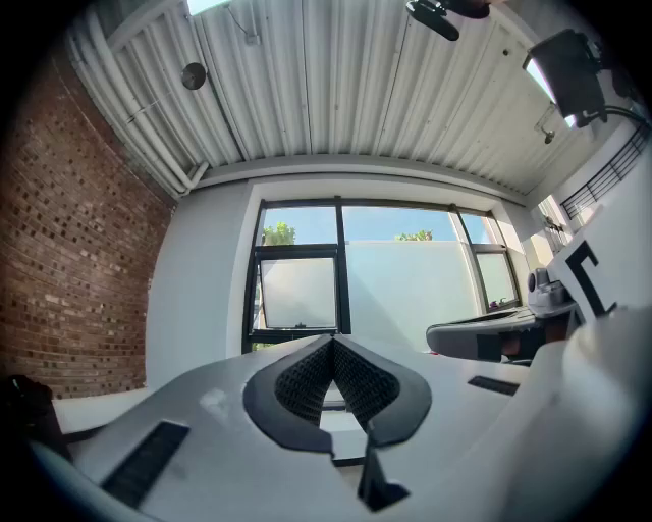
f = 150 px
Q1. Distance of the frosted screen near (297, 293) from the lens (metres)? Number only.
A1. 1.64

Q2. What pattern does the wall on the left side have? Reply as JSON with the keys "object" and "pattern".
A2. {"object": "left wall", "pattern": "rows of reddish-brown bricks, with some darker ones scattered among them"}

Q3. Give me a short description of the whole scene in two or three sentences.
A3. This is a wide fisheye view of an indoor room with a large dark-framed window in the far wall, through which blue sky and some treetops show. A wall on the left and a pale ceiling frame the room, and some equipment sits at the right. A pale surface with dark gripper fingers fills the foreground.

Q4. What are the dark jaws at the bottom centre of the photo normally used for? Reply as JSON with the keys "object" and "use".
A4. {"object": "gripper jaws", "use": "grasping and holding objects"}

